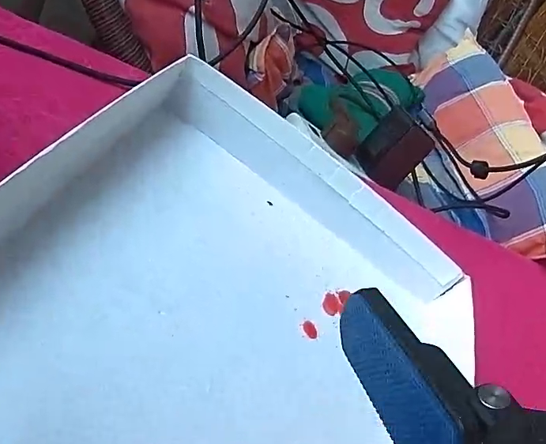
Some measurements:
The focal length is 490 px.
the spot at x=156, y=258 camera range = 23cm
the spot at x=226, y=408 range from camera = 21cm
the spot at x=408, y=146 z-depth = 43cm
